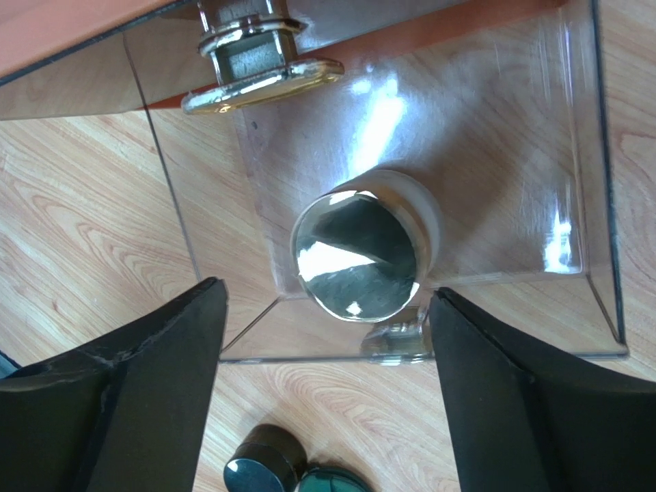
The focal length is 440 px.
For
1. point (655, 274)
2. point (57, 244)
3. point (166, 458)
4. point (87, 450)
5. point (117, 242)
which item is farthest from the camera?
point (57, 244)

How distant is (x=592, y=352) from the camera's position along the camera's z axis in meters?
0.208

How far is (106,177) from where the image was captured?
283 millimetres

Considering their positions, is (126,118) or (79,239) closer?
(126,118)

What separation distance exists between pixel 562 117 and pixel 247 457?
9.88 inches

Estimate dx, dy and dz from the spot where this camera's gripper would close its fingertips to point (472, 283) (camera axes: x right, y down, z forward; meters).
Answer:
(0.072, 0.002, 0.069)

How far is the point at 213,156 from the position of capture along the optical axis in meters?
0.250

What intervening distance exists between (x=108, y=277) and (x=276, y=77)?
26.2 cm

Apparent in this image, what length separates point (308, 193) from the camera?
0.236 m

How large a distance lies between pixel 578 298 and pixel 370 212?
0.389 feet

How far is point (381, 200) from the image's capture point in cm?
15.2

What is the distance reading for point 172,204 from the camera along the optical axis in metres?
0.270

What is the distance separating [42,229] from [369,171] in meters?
0.252

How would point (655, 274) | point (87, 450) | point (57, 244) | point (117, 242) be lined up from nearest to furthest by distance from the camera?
point (87, 450)
point (655, 274)
point (117, 242)
point (57, 244)

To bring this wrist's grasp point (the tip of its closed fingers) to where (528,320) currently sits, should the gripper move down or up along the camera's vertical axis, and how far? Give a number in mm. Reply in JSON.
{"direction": "down", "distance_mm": 20}

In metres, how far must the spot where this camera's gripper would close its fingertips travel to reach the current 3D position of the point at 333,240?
0.020

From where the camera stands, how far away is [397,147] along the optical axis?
212mm

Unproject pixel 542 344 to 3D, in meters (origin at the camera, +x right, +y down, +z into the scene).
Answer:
(0.047, 0.021, 0.095)

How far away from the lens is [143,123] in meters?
0.260

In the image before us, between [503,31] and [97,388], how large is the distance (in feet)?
0.633

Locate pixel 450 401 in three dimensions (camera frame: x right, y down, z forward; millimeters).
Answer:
(34, 43, 121)

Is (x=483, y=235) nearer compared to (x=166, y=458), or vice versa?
(x=166, y=458)

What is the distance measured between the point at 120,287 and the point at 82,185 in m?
0.074

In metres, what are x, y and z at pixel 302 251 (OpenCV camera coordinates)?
(-0.009, 0.002, 0.163)

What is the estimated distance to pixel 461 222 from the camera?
212 millimetres

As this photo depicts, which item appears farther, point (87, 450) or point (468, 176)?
point (468, 176)

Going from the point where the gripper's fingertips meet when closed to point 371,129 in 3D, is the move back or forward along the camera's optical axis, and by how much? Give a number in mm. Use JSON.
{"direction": "forward", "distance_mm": 64}
